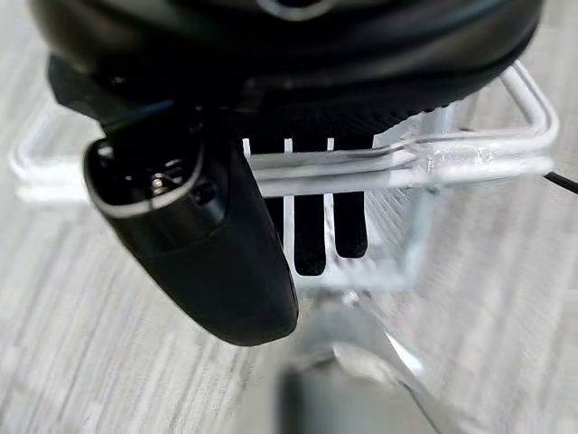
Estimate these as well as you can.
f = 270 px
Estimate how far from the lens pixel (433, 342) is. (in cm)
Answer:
58.7 cm
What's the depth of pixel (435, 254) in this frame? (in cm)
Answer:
61.4 cm
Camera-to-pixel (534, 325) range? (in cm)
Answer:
56.3 cm
